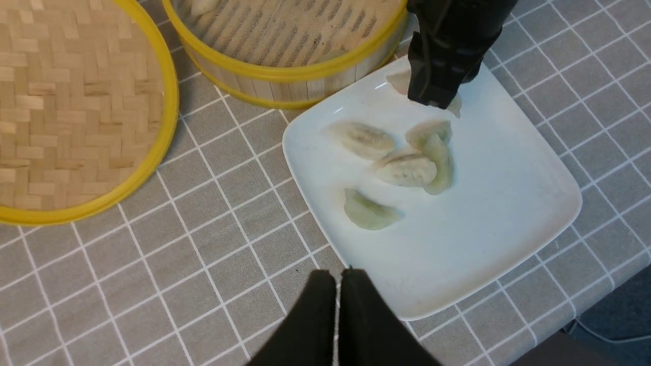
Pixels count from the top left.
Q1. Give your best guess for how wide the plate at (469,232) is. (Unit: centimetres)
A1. 23.7 centimetres

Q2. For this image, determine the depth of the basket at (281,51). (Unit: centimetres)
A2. 47.3 centimetres

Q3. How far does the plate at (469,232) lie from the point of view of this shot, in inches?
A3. 17.6 inches

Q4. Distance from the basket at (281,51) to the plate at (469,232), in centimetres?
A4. 26.2 centimetres

